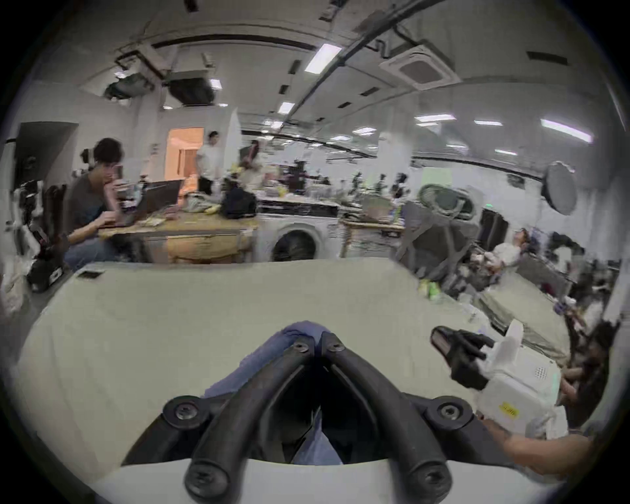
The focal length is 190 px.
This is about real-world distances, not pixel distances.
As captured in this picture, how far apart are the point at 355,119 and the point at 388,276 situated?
322.95 inches

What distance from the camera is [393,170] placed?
581.4 cm

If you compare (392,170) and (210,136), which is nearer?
(210,136)

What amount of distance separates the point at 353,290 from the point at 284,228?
657 mm

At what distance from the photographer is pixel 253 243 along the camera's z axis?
1.224 metres

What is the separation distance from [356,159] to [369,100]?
2.797 meters

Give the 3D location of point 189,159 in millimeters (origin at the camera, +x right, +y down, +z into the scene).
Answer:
(-3909, -2905, 4484)

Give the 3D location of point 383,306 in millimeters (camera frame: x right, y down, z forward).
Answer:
(279, 221, 711)

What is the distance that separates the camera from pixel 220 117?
4.142 metres

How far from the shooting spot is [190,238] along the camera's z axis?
1.371 m

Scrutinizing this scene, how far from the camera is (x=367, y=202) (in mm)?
1533

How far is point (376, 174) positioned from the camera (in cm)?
635.7

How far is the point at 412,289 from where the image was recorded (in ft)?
2.865

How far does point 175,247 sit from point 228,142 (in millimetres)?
5141

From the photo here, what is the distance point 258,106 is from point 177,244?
7536 mm

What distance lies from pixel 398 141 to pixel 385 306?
6.824 meters

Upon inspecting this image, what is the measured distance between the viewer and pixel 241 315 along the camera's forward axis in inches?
21.75

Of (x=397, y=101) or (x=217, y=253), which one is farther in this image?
(x=397, y=101)

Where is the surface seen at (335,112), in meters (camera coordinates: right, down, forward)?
(0.909, -6.434, 6.956)

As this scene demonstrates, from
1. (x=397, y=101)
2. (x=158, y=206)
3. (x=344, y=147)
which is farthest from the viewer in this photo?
(x=344, y=147)

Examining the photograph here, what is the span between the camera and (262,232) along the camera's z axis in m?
1.187

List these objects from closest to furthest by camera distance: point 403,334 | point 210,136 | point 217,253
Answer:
point 403,334
point 217,253
point 210,136

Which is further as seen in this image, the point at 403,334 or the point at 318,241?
the point at 318,241
